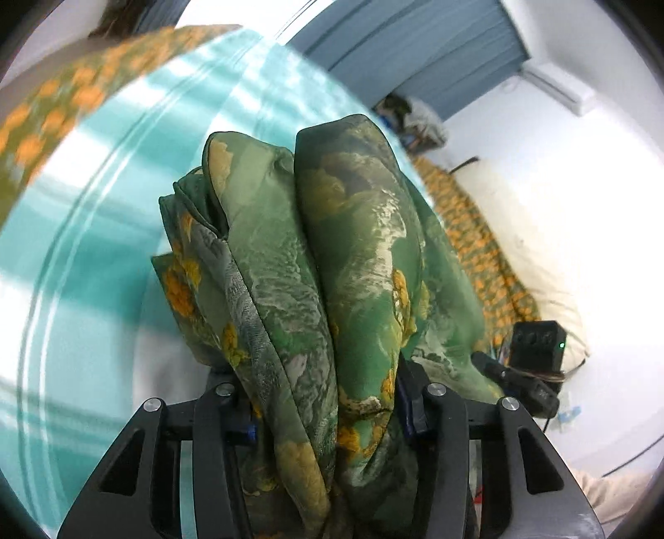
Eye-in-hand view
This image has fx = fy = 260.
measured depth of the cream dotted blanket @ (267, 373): not found
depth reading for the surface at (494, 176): 155.1 centimeters
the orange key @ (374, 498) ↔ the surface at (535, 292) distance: orange key not visible
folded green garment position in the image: (332, 270)
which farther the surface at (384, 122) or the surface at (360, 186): the surface at (384, 122)
